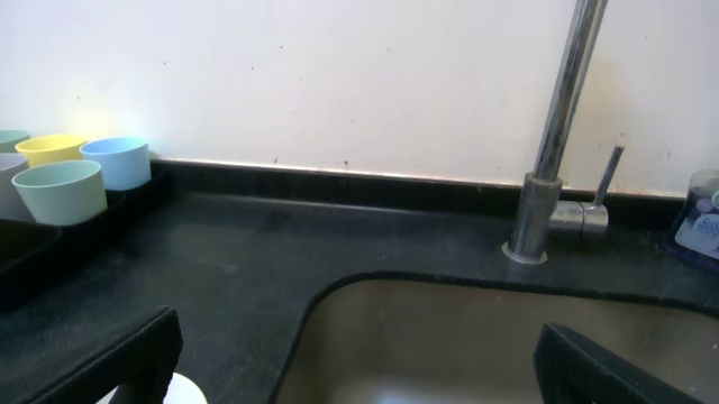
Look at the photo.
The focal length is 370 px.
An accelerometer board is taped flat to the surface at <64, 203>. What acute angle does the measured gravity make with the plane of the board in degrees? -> 4
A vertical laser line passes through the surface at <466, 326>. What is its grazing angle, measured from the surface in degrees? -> 89
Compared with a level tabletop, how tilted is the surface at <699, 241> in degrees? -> 87
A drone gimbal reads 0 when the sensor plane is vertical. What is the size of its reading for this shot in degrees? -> 28
